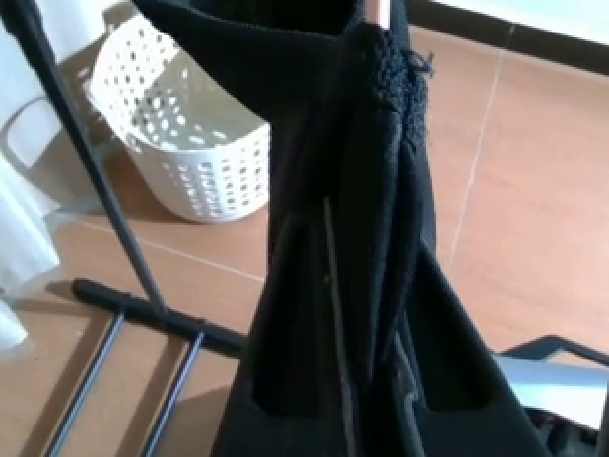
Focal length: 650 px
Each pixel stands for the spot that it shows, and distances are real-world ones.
Pixel (493, 62) and pixel (182, 280) sit about 0.97m from each other.
Pixel (182, 229) and pixel (501, 46) are 0.94m apart.
In this photo, of pixel (442, 81) and pixel (62, 339), the one closer to the camera is pixel (62, 339).
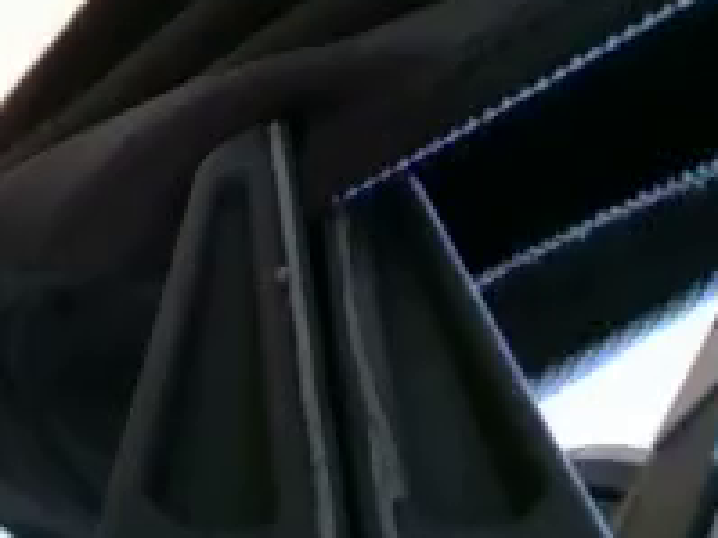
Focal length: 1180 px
Pixel (698, 507) and pixel (12, 5) sit about 1.01m from each other.
Pixel (694, 528) and pixel (1, 41) are 0.98m apart.
In this photo, of pixel (698, 507) and pixel (1, 41), the one closer to the camera is pixel (698, 507).
